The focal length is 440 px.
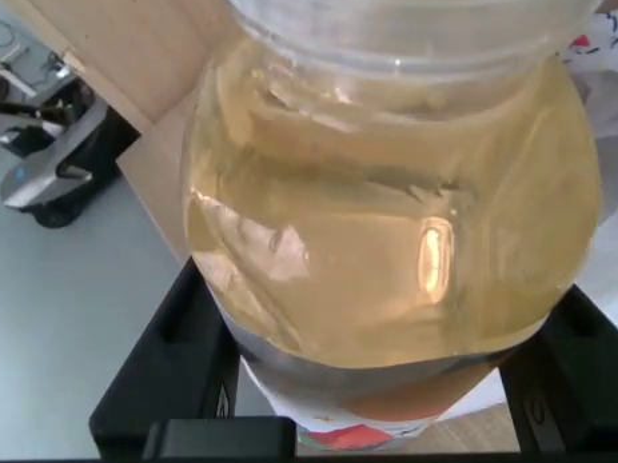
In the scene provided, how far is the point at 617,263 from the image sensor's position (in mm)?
264

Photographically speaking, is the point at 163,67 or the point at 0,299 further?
the point at 0,299

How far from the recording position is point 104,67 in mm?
497

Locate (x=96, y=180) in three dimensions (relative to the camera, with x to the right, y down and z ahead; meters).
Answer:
(-0.786, -0.189, 1.634)

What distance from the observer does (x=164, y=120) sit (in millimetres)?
545

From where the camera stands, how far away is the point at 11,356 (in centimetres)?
144.7

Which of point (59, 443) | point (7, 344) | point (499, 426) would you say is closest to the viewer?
point (499, 426)

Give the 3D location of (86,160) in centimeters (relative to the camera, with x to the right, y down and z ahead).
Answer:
(-79.6, -25.4, 157.5)

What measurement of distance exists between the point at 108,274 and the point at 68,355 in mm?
277

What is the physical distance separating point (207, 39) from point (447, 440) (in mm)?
494

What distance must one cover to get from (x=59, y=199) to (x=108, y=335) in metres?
0.576

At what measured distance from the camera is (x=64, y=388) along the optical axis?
51.51 inches

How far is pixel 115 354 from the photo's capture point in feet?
4.290

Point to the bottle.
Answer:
(387, 219)

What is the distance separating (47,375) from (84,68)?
3.945ft

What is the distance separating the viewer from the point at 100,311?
4.620 feet

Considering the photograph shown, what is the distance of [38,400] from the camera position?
4.333ft

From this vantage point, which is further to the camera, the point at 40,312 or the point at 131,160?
the point at 40,312
